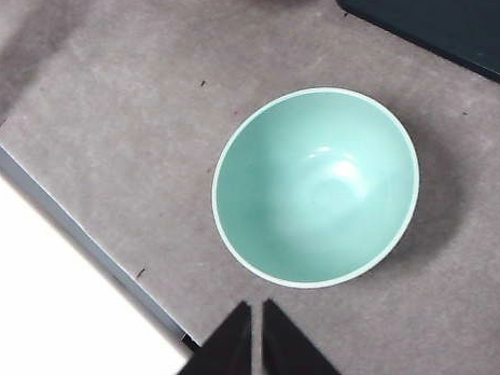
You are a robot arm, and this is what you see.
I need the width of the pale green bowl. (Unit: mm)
119 millimetres.
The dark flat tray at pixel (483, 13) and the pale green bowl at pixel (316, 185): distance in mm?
159 millimetres.
